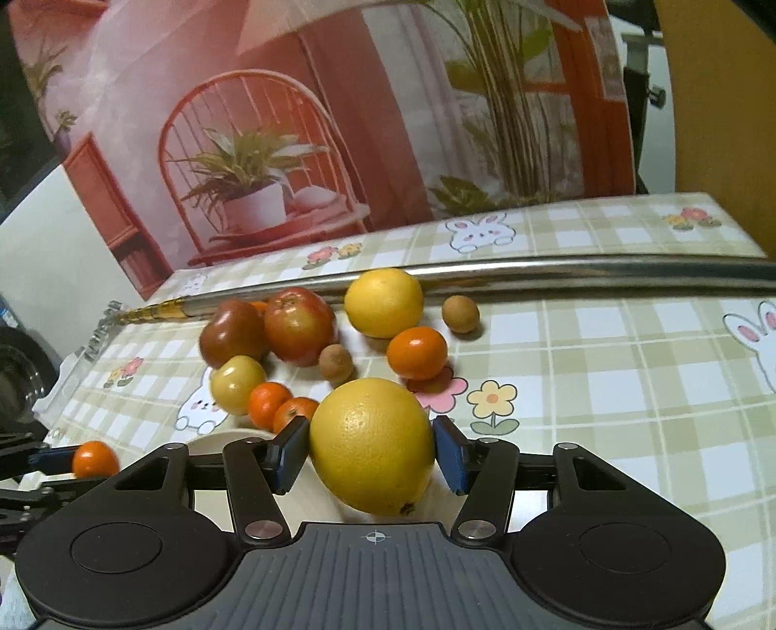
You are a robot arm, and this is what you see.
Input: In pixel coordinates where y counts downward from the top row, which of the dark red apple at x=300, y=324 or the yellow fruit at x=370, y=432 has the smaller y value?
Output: the dark red apple
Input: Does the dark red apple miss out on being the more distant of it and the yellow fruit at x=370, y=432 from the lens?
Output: no
